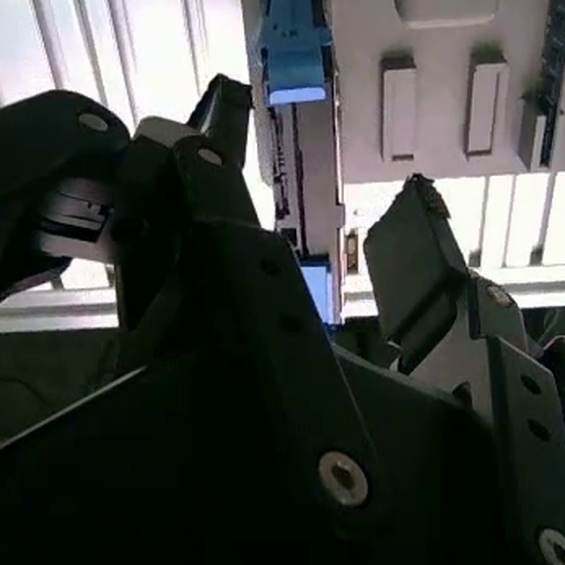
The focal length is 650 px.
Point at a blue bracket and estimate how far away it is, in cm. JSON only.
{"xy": [292, 43], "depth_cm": 20.4}
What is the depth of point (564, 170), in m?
0.38
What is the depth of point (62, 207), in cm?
10.0
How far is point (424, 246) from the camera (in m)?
0.14
